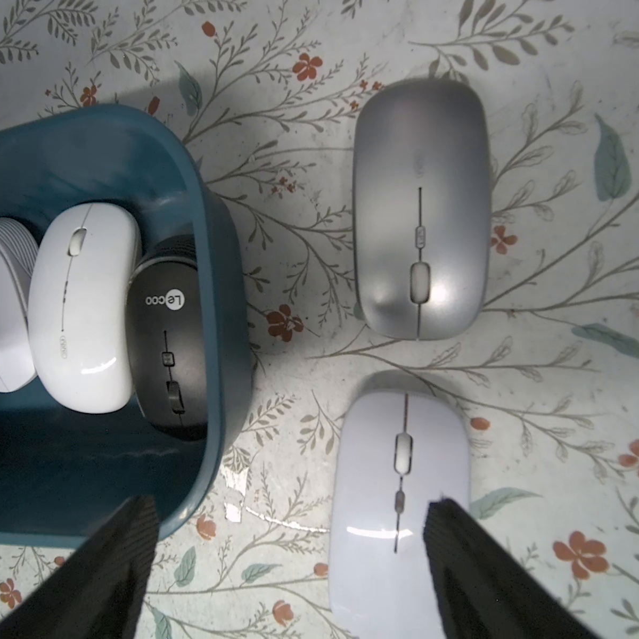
From where the fingers are now, what move reaches the silver mouse @ (420, 209)? Give all three directions. Report lengths in cm. Number only. Count right and down and forward as positive. 5.2, -5.7, 9.0
Quick sanity check: is the larger white mouse @ (82, 309) closer than 20 cm to the end effector tips? yes
For alignment with the black mouse @ (169, 343), would you move the gripper left or right? left
Suppose you drive the end effector forward by 10 cm. Would you still come up short of the black mouse @ (169, 343)? no
